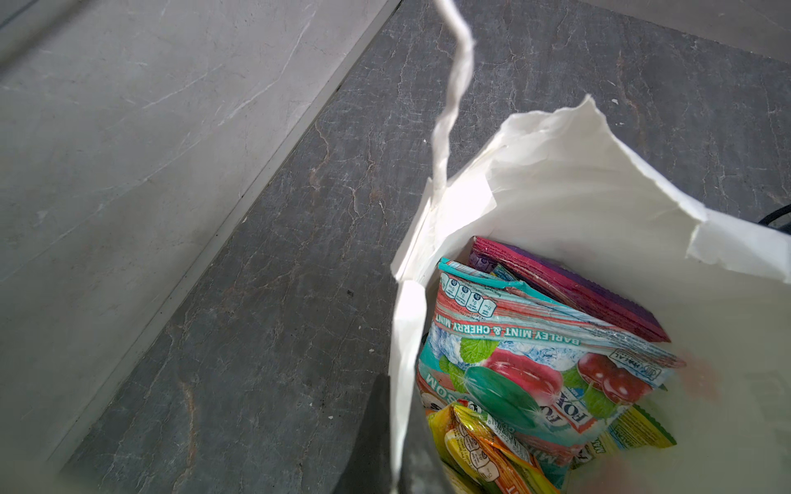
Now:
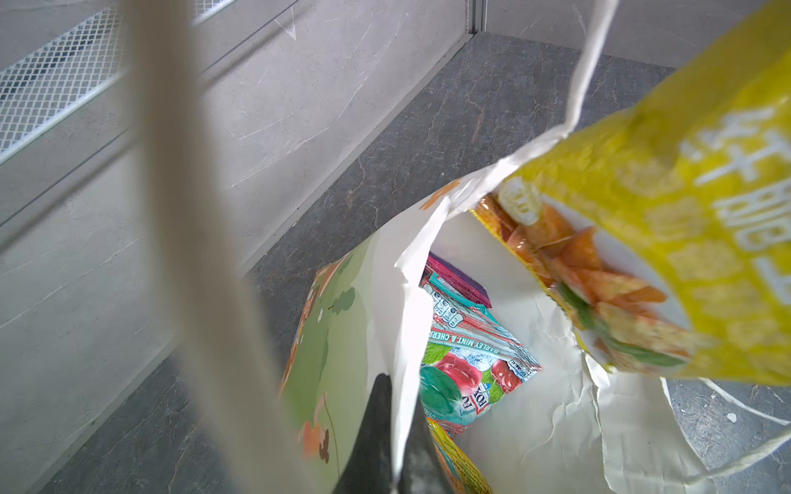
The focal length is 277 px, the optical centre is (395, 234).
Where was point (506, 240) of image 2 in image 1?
moved
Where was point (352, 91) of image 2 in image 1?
[298, 32]
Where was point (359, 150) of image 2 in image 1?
[314, 113]
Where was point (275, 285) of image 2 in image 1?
[236, 305]
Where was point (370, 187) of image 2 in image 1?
[339, 162]
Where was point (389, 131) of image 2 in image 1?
[348, 87]
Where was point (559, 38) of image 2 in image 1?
out of view
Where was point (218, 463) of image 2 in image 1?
out of view
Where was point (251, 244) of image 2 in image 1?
[187, 254]
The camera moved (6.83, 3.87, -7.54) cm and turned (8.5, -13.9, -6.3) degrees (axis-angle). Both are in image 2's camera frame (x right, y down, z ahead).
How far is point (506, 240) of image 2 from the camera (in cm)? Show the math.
In image 1: it moved, so can't triangulate
Depth ~ 11.8 cm
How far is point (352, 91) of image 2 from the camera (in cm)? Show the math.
In image 1: (298, 32)
Lens distortion: small, but non-square pixels can throw off triangulation
Depth ~ 49.2 cm
